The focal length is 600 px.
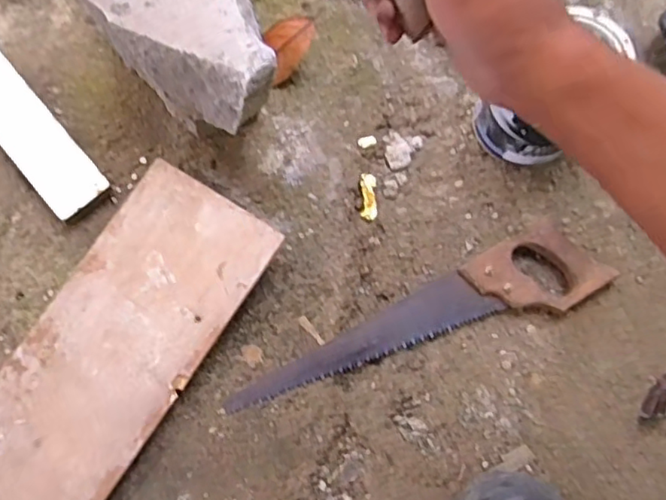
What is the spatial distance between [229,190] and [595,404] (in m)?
0.456

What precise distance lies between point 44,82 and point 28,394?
368 mm

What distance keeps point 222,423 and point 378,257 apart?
25.3 centimetres

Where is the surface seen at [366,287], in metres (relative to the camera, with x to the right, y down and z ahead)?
(0.033, 0.043, 0.688)

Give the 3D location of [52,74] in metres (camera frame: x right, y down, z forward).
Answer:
(-0.337, -0.209, 0.694)

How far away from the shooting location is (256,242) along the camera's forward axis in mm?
622

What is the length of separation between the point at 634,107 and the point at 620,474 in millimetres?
487

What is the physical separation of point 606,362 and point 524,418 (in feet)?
0.370

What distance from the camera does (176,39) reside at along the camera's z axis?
0.555 m

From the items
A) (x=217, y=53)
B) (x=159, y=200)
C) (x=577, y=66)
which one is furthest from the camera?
(x=159, y=200)

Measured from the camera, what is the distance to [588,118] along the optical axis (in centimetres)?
31.4

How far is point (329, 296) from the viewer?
66.4 centimetres

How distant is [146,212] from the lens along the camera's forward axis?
633 millimetres

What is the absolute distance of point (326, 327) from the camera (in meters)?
0.655

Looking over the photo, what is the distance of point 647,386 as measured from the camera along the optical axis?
2.254 feet

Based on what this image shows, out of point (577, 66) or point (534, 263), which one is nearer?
point (577, 66)

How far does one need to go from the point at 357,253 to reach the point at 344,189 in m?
0.075

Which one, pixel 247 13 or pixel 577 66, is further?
pixel 247 13

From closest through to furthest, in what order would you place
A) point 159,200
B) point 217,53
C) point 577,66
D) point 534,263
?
point 577,66 → point 217,53 → point 159,200 → point 534,263

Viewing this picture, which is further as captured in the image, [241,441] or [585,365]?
[585,365]

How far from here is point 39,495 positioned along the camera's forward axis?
0.549 meters

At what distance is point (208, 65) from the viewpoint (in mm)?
558

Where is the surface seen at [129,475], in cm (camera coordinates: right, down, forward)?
(-21.1, 23.3, 58.4)
